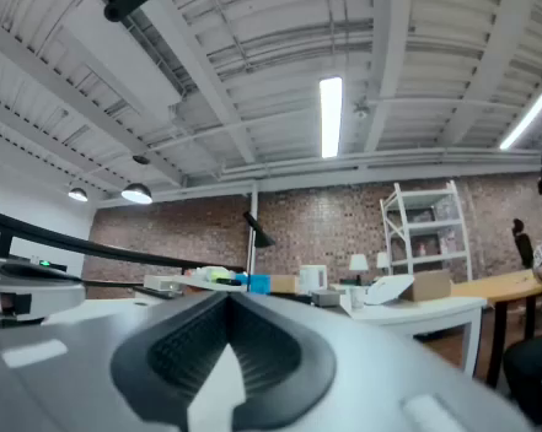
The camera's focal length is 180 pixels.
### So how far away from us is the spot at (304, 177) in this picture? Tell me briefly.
In camera coordinates, the spot at (304, 177) has a depth of 3.283 metres.

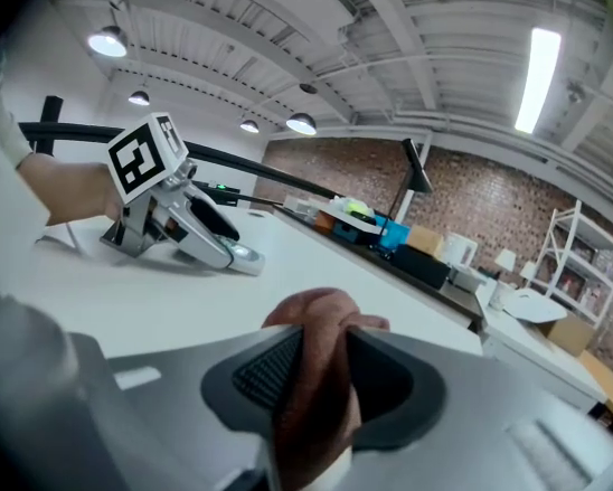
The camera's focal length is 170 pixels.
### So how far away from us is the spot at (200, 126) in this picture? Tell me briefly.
In camera coordinates, the spot at (200, 126) has a depth of 4.020 metres.

